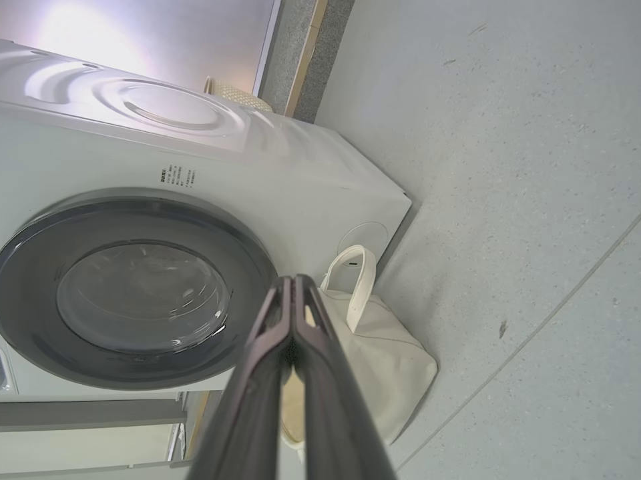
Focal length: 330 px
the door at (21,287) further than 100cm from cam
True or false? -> False.
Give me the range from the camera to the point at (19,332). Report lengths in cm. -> Roughly 51.0cm.
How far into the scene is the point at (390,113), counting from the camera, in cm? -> Roughly 81.5cm.
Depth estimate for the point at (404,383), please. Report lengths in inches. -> Roughly 22.5in.
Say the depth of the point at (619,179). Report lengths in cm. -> Roughly 40.2cm.
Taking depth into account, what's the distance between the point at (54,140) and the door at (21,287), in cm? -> Roughly 24.8cm.
